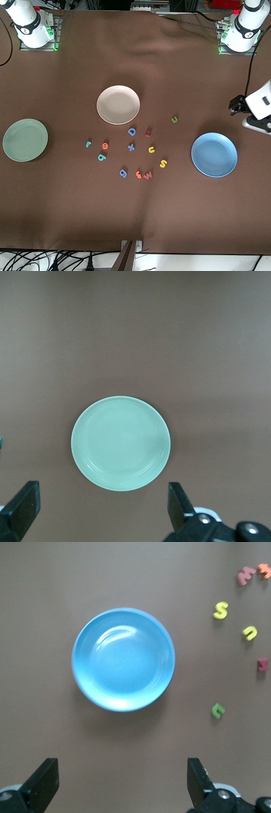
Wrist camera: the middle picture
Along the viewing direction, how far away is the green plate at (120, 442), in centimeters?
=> 45.5
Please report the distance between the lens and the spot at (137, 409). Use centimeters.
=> 44.3
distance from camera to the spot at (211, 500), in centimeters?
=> 47.9
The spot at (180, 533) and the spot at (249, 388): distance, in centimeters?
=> 41.9
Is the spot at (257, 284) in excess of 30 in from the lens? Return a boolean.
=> false
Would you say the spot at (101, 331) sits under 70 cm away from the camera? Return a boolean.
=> true
